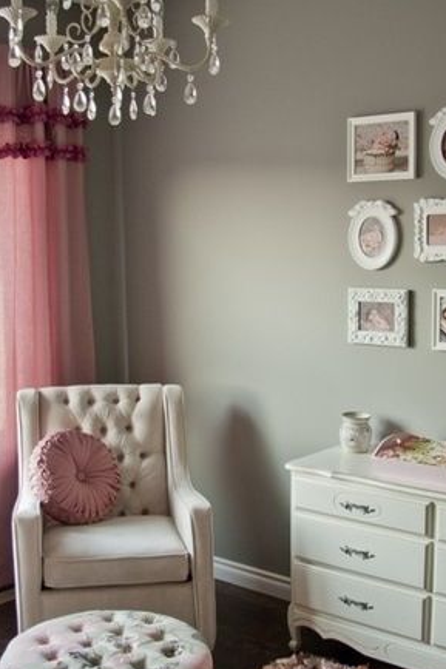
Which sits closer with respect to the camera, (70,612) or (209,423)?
(70,612)

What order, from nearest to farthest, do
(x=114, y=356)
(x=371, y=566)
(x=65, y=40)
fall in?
(x=65, y=40) → (x=371, y=566) → (x=114, y=356)

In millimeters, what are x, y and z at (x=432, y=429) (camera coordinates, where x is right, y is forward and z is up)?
(819, 3436, -371)

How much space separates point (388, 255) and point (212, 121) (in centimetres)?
112

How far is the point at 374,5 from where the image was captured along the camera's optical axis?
3.46m

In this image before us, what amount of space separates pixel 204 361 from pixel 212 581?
126 centimetres

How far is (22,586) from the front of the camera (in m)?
3.16

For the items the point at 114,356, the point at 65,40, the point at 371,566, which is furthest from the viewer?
the point at 114,356

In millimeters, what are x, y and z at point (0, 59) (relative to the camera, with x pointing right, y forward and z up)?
(-950, 3876, 1179)

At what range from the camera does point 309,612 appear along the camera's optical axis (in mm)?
3336

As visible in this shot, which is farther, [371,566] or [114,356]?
[114,356]

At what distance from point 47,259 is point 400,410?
175cm

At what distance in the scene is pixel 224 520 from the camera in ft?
13.7

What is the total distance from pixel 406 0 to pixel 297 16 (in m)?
0.51

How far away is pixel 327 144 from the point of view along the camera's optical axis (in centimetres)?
366

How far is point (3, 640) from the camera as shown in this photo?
139 inches

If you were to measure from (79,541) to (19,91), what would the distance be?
6.53ft

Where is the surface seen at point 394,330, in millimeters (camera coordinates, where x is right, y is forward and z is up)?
(677, 3490, 15)

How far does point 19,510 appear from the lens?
3.24 metres

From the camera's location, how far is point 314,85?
12.1 ft

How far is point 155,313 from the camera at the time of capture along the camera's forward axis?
439 cm

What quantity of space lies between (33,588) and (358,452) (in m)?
1.31

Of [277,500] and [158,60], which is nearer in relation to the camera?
[158,60]
